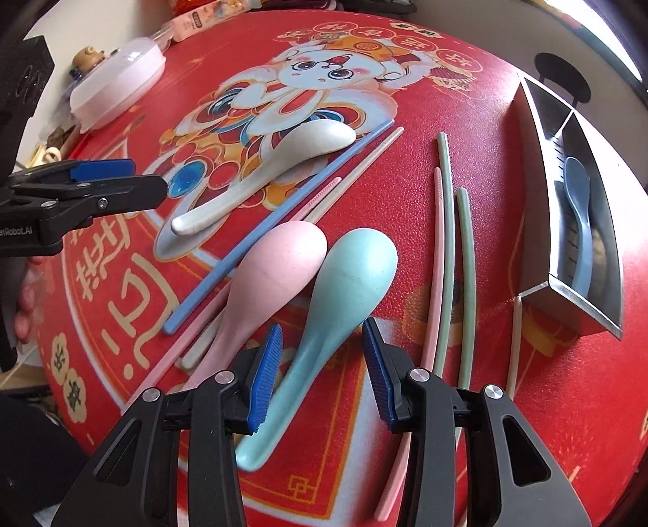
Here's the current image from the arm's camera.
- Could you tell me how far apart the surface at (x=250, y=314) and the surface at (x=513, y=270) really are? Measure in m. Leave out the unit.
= 0.160
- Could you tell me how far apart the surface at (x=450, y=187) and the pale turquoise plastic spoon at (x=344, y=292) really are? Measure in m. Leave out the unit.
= 0.101
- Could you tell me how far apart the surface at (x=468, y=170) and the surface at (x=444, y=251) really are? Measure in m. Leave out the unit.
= 0.079
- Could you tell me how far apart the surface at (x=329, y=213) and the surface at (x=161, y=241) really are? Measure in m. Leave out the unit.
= 0.124
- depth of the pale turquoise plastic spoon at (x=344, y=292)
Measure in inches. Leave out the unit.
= 4.6
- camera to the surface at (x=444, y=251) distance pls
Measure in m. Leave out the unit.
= 0.133
